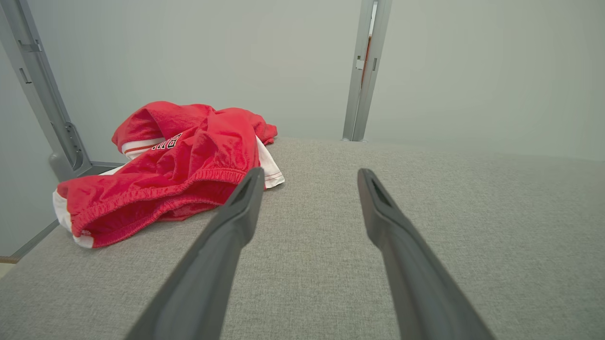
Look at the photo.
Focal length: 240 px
distance from camera to the spot at (98, 279)?
A: 13.8 centimetres
B: 20.9 centimetres
B
For the spot at (408, 139) and the spot at (333, 266), how much farther from the camera is the first?
A: 114.7 centimetres
B: 56.8 centimetres
C: 80.7 centimetres
B
How do the spot at (236, 122) and the spot at (282, 44) compare, which is closer to the camera?
A: the spot at (282, 44)
B: the spot at (236, 122)
B
Checking: how far is the spot at (159, 31) from my camera right now?
A: 65.4 centimetres
B: 35.4 centimetres
A
